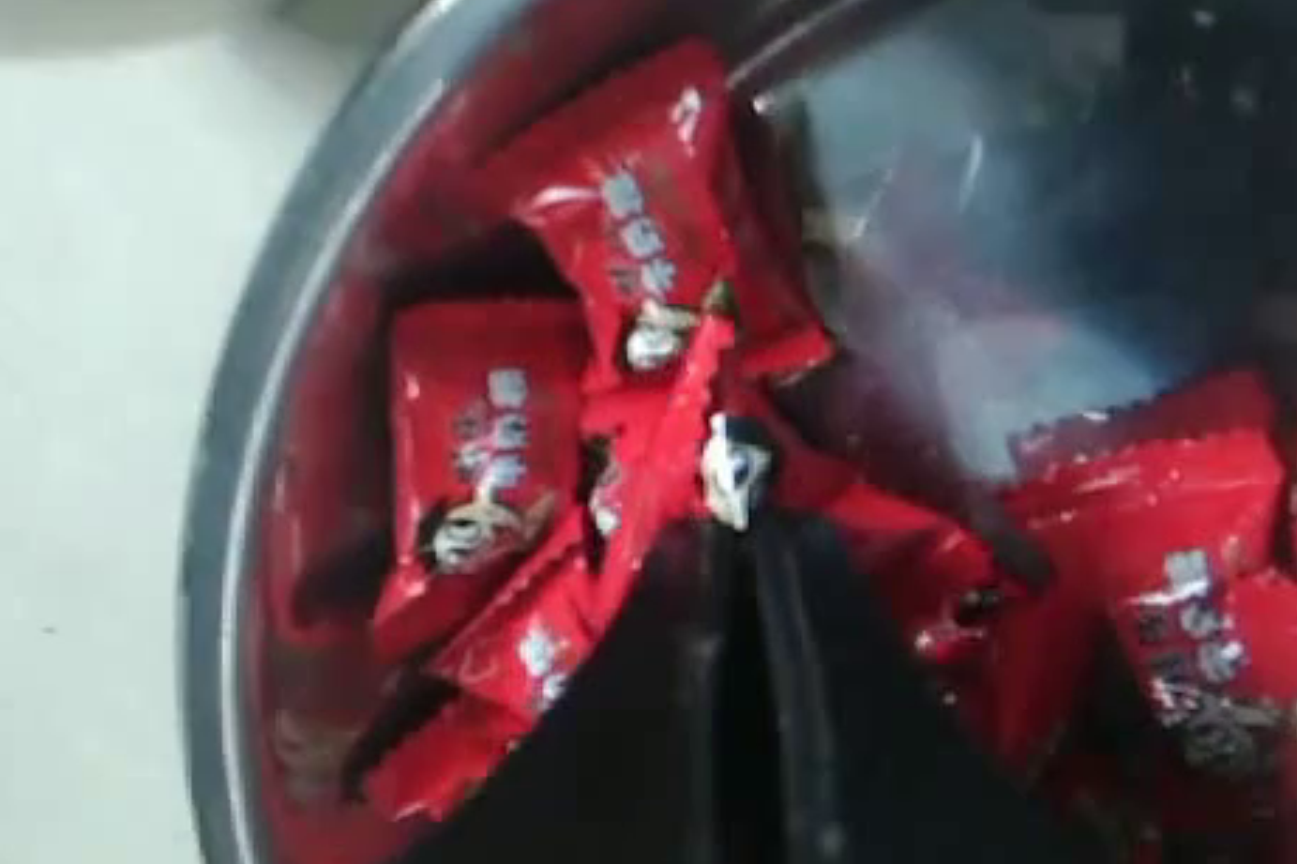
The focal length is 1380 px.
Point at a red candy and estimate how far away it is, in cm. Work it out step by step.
Location: (485, 375)
Edge pixels: (472, 611), (492, 302)
Size in the image = sqrt((492 - 472)**2 + (611 - 302)**2) = 310 px
Real size ~ 3.7 cm
Distance from the camera = focal length * real size / size in the image = 1380 * 3.7 / 310 = 16.5 cm
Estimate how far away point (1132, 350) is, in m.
0.151
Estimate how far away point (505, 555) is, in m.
0.160
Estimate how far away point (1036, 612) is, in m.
0.144
